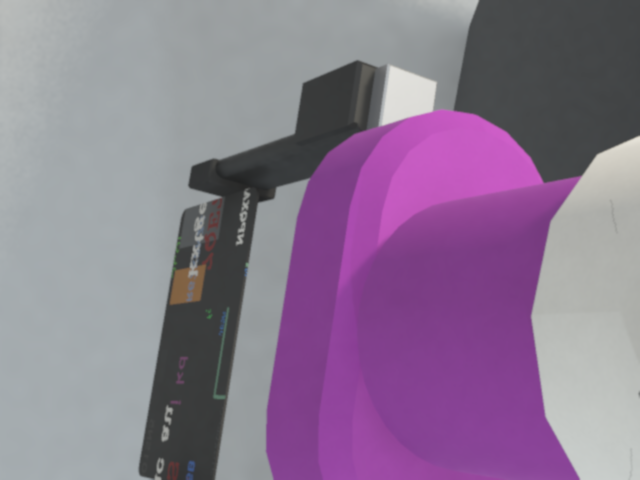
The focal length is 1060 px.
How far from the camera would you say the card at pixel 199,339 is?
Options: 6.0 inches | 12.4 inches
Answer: 12.4 inches
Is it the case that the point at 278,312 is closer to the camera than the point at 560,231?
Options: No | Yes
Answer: No
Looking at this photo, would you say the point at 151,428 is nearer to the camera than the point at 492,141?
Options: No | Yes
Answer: No
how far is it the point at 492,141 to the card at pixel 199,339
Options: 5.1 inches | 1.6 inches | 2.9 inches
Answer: 5.1 inches
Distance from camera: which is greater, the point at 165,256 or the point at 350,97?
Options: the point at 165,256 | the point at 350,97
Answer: the point at 165,256
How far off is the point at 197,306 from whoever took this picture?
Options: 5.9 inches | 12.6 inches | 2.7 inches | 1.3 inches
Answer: 12.6 inches
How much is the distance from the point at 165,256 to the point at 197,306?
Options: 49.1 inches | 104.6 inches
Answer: 49.1 inches
